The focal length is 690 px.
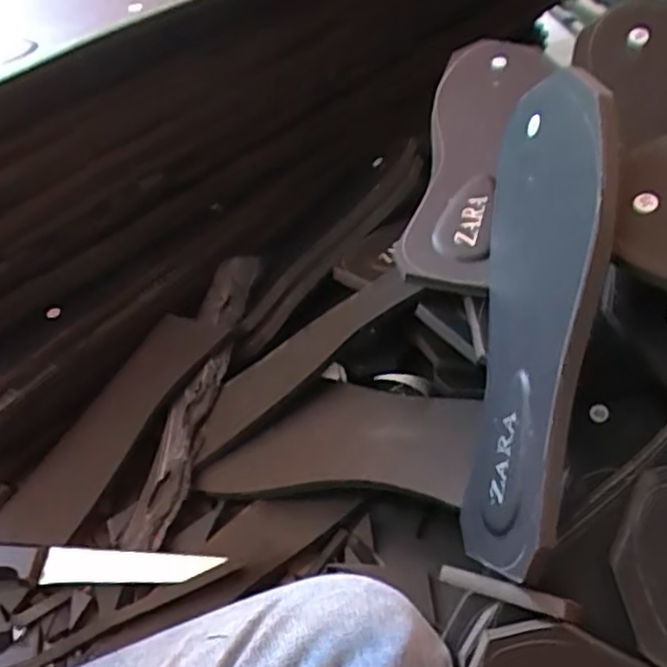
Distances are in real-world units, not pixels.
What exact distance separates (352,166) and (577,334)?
15.31 inches

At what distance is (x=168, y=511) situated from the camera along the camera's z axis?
0.486 meters

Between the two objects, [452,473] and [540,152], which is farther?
[452,473]

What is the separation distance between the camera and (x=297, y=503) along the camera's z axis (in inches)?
18.92

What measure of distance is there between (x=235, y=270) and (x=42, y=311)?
156 mm

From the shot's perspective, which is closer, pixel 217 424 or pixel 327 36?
pixel 217 424

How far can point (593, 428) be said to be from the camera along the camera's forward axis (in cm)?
40.5

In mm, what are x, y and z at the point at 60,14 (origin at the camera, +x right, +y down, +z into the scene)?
(-272, -318, 683)

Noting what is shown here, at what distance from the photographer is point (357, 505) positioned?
18.76 inches

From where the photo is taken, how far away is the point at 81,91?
47.7 cm

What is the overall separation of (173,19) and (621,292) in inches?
14.43

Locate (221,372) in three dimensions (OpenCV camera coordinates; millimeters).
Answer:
(-89, 31, 543)

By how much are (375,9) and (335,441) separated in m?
0.420

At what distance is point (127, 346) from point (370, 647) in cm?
34.0

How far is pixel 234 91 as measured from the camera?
1.831ft

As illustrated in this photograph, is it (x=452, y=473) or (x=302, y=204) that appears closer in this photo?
(x=452, y=473)

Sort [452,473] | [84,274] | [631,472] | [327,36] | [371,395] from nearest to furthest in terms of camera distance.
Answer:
[631,472] < [452,473] < [371,395] < [84,274] < [327,36]

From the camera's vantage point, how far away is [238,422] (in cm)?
50.3

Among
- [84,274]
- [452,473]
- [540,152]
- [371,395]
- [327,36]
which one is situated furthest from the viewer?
[327,36]

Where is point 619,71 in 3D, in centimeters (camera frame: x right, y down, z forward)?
(16.5, -15.1, 39.5)

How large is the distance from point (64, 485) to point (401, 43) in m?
0.521

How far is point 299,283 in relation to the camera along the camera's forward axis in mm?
580

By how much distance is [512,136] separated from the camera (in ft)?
1.290
